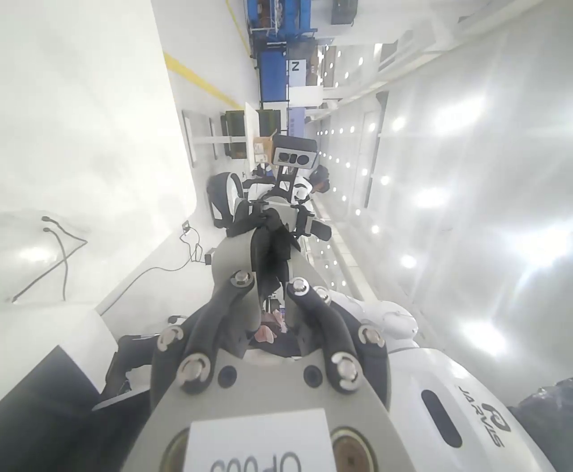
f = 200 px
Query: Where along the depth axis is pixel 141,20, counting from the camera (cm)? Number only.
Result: 39.3
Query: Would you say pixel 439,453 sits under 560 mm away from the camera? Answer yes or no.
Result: Yes
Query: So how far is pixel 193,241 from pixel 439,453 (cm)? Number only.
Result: 204.7
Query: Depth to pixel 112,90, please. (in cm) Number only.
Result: 32.7
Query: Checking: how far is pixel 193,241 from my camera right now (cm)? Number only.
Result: 201.3
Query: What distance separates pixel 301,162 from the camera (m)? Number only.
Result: 0.299
